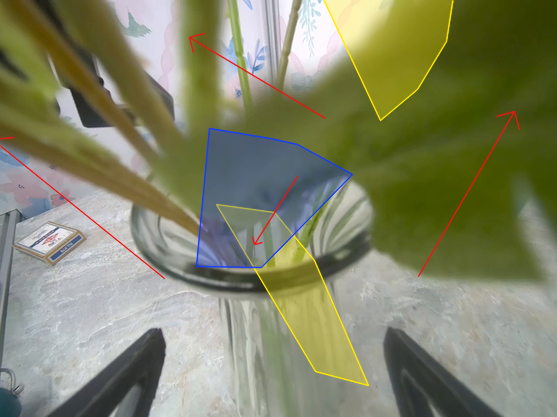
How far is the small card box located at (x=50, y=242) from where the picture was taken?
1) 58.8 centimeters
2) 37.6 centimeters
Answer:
2)
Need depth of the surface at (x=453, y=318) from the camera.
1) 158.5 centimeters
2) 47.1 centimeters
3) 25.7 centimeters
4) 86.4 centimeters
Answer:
3)
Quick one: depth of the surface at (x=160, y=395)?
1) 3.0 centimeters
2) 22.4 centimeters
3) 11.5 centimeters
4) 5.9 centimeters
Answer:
2)
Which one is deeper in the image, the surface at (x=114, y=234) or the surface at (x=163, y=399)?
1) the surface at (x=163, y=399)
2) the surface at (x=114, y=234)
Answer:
2)
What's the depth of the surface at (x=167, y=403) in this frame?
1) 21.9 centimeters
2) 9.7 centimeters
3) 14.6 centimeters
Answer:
1)
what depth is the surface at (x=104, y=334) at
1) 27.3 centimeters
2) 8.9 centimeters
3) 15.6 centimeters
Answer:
1)
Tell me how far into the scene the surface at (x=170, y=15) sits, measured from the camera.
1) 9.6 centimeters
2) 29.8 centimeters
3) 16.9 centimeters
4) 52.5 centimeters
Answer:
4)
